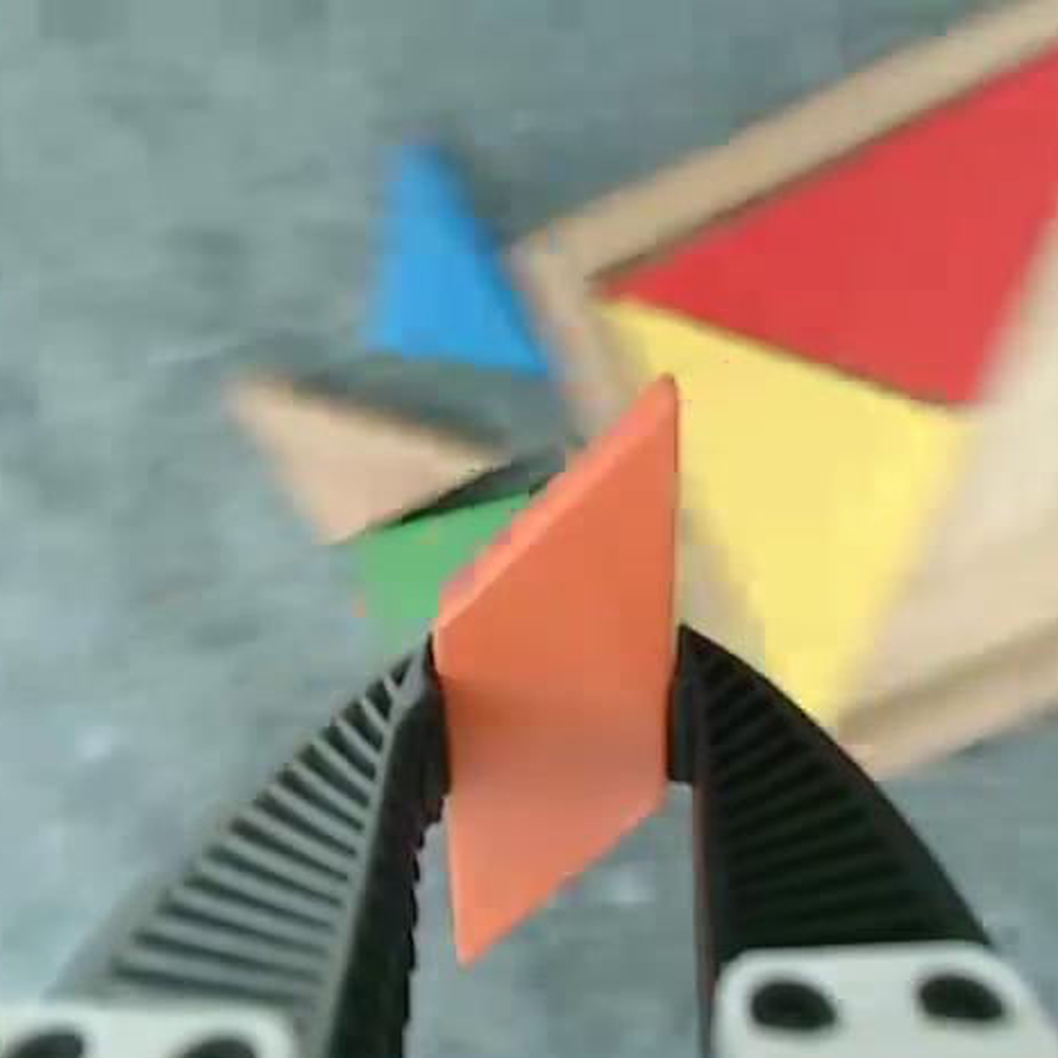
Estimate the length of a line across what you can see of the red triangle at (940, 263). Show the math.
Physical span: about 3.8 cm
Opposite edges: (879, 144), (987, 354)
Span in the image = sqrt((987 - 879)^2 + (354 - 144)^2) = 236 px
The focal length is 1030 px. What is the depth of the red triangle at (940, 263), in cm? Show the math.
Depth = focal length * physical span / span in the image = 1030 * 3.8 / 236 = 16.6 cm
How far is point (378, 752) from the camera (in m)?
0.106
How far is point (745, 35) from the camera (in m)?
0.168
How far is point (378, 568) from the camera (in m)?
0.185
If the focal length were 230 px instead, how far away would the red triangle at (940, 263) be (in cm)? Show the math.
Depth = focal length * physical span / span in the image = 230 * 3.8 / 236 = 3.7 cm
